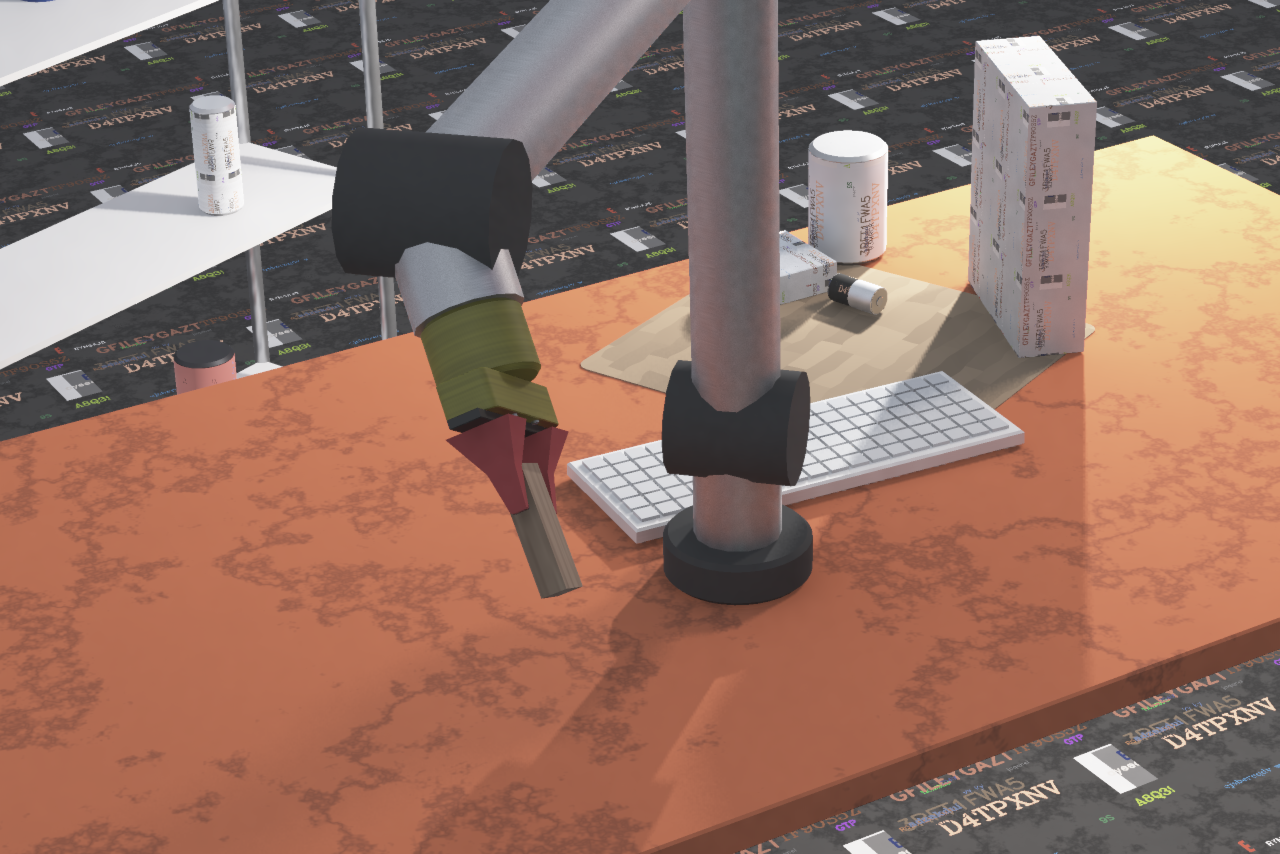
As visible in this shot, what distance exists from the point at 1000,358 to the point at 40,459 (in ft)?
2.735

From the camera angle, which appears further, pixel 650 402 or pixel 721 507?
pixel 650 402

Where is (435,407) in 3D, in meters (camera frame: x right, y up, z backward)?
(-0.176, 0.017, -2.540)

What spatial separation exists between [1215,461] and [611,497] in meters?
0.500

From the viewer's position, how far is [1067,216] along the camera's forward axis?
2543mm

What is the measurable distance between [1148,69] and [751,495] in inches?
140.55

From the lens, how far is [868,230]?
9.080 ft

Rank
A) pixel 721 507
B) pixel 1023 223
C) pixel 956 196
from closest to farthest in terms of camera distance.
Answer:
pixel 721 507
pixel 1023 223
pixel 956 196

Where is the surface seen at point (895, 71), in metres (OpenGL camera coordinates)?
(0.486, 0.676, -5.617)

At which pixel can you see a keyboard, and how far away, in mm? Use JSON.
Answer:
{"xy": [835, 451], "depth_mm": 2414}

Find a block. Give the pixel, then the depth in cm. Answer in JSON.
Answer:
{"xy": [544, 539], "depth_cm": 167.4}

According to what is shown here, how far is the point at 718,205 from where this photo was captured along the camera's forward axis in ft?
6.894

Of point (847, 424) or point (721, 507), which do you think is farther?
point (847, 424)

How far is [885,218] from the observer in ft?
9.136

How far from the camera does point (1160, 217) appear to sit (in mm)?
2872

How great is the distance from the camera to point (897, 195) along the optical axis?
5078 mm

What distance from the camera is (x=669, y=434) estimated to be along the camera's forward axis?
7.195 ft

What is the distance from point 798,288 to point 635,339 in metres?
0.169

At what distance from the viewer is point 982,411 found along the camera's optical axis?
247.1 cm
